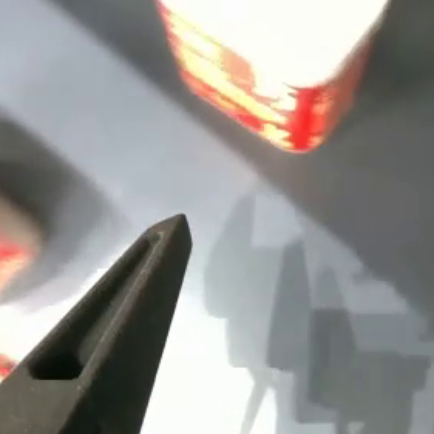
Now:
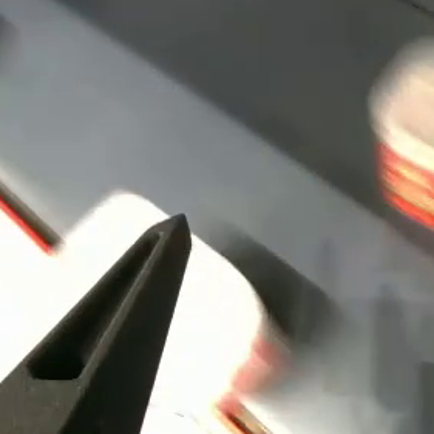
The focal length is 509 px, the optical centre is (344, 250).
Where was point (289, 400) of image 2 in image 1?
[43, 310]
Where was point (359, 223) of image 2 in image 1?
[149, 105]
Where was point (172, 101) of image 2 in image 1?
out of view
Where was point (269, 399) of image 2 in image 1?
[18, 308]
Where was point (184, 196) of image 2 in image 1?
out of view
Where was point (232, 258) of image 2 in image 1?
out of view
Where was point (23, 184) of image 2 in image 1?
out of view
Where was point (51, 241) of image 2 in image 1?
out of view
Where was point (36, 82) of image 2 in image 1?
out of view
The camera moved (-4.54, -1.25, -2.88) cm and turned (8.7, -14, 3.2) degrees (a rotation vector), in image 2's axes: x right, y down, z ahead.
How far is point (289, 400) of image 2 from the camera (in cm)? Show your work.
In image 1: (43, 310)
Lens distortion: small
Corrected for the turn = (43, 310) rotated by (-8.7, 14, -3.2) degrees = (192, 393)
Shift in x = 192 − 289 = -97 px
Pixels from centre = 192 − 344 = -152 px
Depth = (focal length × move right − pixels from centre × move ahead) ÷ shift = (509 × (-4.54) − (-152) × (-2.88)) ÷ (-97) = (-2310.86 − 437.76) ÷ (-97) = -2748.62 ÷ (-97) = 28.3 cm
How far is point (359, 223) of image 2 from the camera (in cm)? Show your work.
In image 1: (149, 105)
Lens distortion: small
Corrected for the turn = (149, 105) rotated by (-8.7, 14, -3.2) degrees = (280, 199)
Shift in x = 280 − 359 = -79 px
Pixels from centre = 280 − 344 = -64 px
Depth = (focal length × move right − pixels from centre × move ahead) ÷ shift = (509 × (-4.54) − (-64) × (-2.88)) ÷ (-79) = (-2310.86 − 184.32) ÷ (-79) = -2495.18 ÷ (-79) = 31.6 cm
